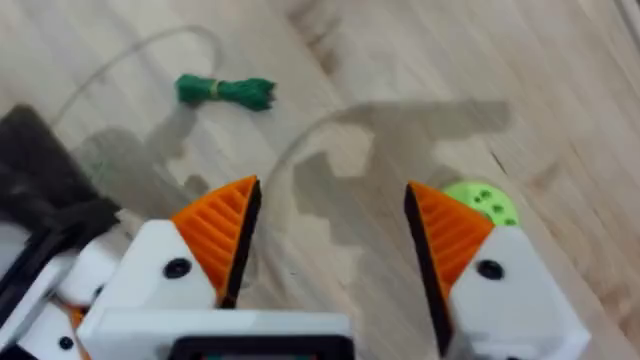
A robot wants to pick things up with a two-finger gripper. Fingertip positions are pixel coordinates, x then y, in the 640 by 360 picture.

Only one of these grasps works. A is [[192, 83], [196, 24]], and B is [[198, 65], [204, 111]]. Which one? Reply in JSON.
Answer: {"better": "B", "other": "finger_hits_object"}

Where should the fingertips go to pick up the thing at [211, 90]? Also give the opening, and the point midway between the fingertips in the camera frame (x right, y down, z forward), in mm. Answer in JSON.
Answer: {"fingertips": [[224, 112], [226, 71]], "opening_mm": 41, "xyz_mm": [-103, -86, 383]}

